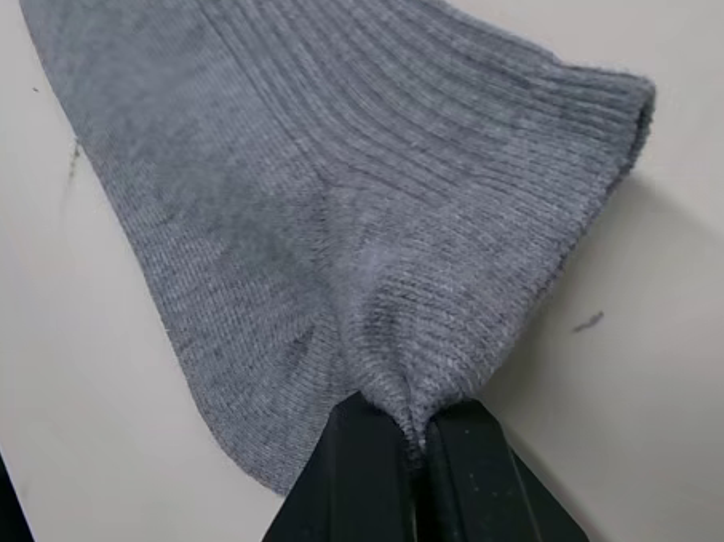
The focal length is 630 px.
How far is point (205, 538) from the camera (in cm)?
10.4
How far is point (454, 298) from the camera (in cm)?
8.7
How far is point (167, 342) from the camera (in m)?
0.114
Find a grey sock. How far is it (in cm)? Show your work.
Pixel: (354, 176)
Edges: (131, 239), (542, 51)
Size in pixels = √((542 - 131)² + (239 - 51)²) = 452 px
True size ≈ 8.1 cm
Depth = focal length · true size / size in pixels = 630 · 8.1 / 452 = 11.3 cm
